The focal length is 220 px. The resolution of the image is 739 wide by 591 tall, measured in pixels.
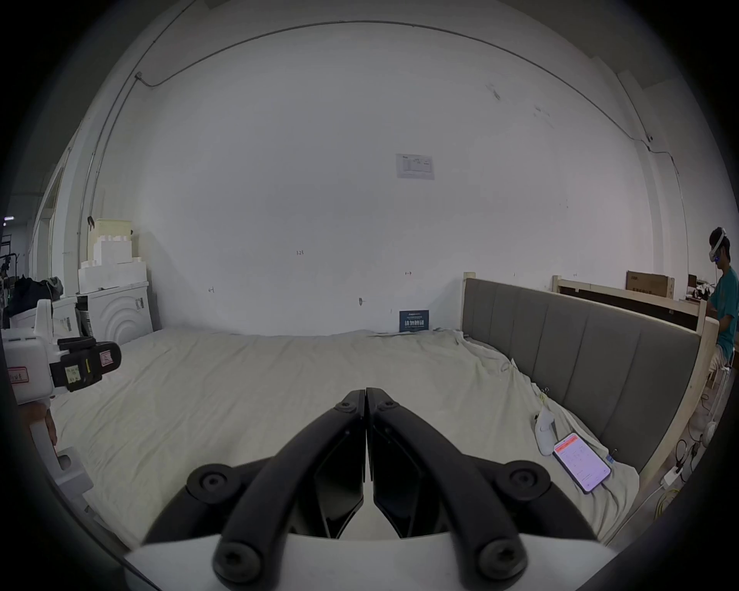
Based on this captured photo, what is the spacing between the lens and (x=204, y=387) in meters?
0.562

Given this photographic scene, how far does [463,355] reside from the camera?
80.3cm

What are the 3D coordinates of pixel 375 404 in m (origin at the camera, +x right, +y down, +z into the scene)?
(0.002, 0.046, 0.086)

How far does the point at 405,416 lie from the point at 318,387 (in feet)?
2.127

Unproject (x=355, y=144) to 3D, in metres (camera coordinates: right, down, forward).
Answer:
(-0.086, -0.902, 1.094)

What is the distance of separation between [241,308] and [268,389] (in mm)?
796

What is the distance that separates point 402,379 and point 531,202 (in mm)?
1484

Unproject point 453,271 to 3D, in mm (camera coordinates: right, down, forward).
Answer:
(498, -148, 1237)

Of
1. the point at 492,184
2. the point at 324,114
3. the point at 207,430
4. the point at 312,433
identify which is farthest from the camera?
the point at 492,184

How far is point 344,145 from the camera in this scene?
109.3cm

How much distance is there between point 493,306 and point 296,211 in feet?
3.699

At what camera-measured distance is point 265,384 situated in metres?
0.639

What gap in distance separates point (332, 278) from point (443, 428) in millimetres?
957

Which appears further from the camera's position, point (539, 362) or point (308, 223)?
point (308, 223)

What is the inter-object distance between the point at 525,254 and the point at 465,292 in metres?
0.607

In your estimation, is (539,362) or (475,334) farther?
(475,334)

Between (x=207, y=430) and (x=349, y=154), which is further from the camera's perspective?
(x=349, y=154)

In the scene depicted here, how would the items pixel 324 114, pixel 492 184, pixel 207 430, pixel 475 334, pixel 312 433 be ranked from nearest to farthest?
pixel 312 433
pixel 207 430
pixel 475 334
pixel 324 114
pixel 492 184

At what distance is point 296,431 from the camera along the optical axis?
0.449 metres

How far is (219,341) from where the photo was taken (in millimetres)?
1003

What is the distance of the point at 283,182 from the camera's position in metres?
1.116

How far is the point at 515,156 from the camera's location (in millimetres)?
1118

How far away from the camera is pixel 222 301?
1206mm
